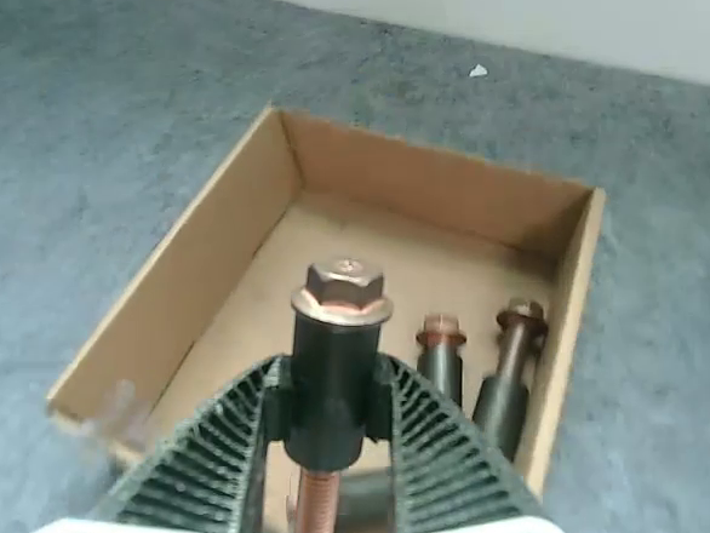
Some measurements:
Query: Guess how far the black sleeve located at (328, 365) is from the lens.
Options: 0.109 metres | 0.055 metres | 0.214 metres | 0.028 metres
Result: 0.109 metres
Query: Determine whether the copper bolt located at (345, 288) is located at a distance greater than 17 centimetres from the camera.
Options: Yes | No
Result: No
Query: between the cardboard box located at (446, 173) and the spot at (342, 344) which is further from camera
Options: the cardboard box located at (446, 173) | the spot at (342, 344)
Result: the cardboard box located at (446, 173)
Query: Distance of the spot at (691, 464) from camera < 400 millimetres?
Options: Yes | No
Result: Yes
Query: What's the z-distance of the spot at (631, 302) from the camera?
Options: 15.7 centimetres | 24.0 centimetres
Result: 24.0 centimetres
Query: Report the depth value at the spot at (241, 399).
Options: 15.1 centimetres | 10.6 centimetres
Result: 10.6 centimetres
